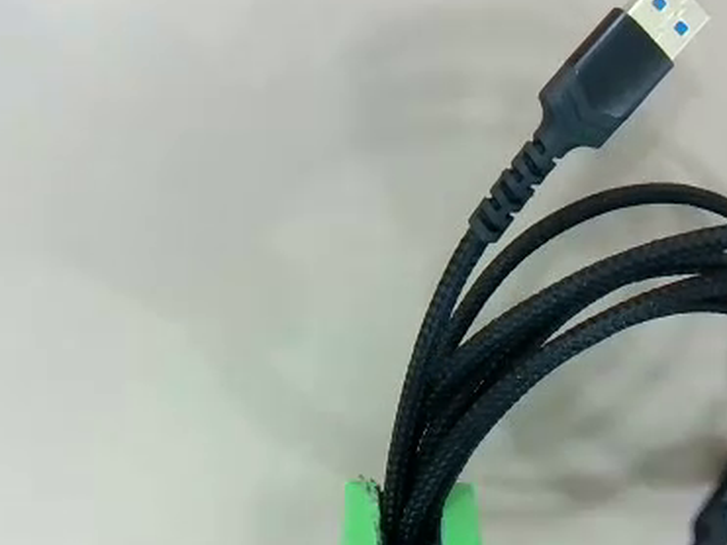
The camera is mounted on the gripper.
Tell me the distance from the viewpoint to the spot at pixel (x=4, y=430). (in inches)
approximately 8.0 in
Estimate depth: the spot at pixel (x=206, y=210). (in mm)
approximately 181 mm
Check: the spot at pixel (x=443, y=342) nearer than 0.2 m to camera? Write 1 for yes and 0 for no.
1
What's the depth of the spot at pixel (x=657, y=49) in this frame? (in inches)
approximately 4.2 in
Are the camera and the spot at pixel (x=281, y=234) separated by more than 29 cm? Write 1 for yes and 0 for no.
0
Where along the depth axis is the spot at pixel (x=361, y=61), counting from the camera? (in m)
approximately 0.168 m
